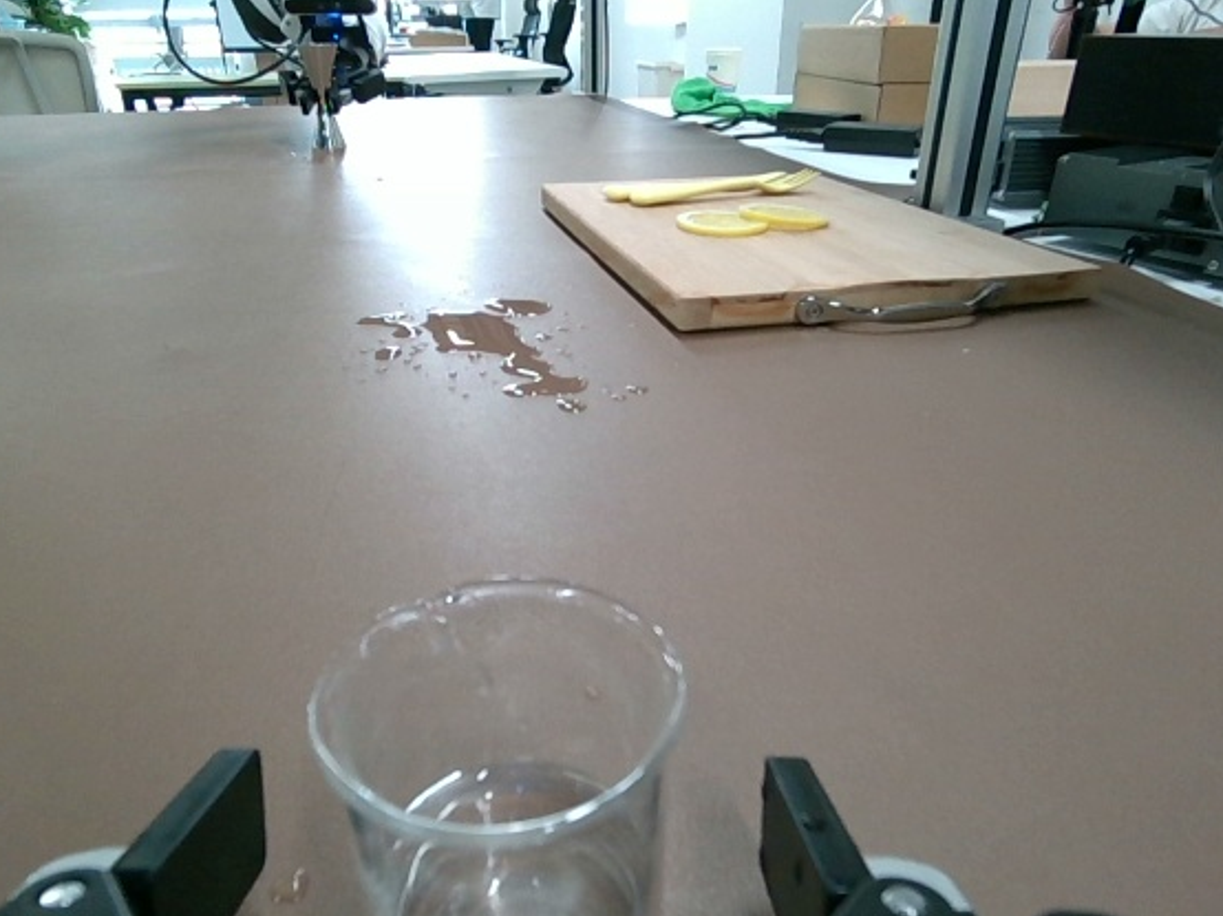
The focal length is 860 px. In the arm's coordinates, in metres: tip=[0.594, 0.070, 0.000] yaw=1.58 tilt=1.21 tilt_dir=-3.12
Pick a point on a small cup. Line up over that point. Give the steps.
Small cup: pixel (495, 727)
Where the gripper would land: (523, 800)
Offset right in the picture ≈ -0.007 m
Offset up in the picture ≈ 0.019 m
Picture right, in the arm's axes = (cos(yaw), sin(yaw)) = (cos(1.58), sin(1.58)) = (-0.009, 1.000)
Picture up, in the arm's axes = (-sin(yaw), cos(yaw)) = (-1.000, -0.009)
Move = offset right × picture right + offset up × picture up = -0.007 × (-0.009, 1.000) + 0.019 × (-1.000, -0.009) = (-0.019, -0.007) m
Goal = tip + move = (0.594, 0.070) + (-0.019, -0.007) = (0.575, 0.063) m
Distance to move = √((-0.019)² + (-0.007)²) = 0.02025 m
Lined up before moving (within 0.02 m)? 0.02025 ≥ 0.02, so no
